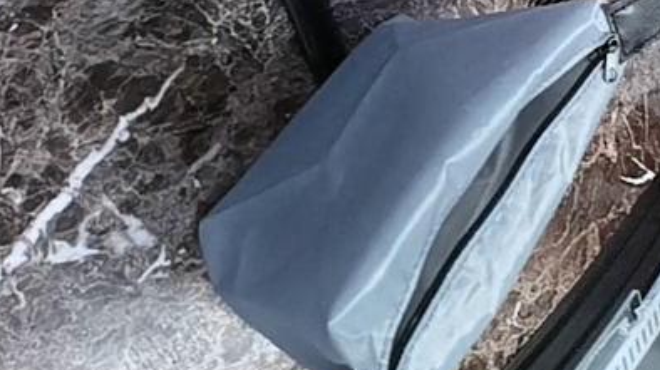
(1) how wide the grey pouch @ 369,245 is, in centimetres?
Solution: 10.6
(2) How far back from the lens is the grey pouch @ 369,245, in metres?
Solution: 0.160
